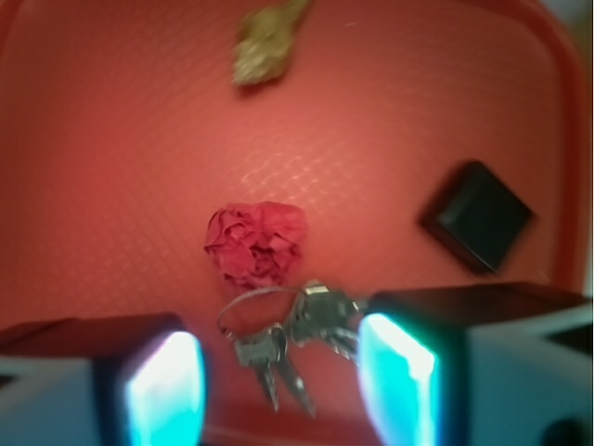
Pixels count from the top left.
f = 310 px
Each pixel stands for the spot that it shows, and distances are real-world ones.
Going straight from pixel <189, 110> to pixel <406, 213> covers 14.2 cm.
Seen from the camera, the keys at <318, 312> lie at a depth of 16.8 cm.
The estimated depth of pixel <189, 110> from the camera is 18.1 cm.
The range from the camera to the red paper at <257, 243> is 17.1 cm.
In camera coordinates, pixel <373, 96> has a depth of 17.9 cm.
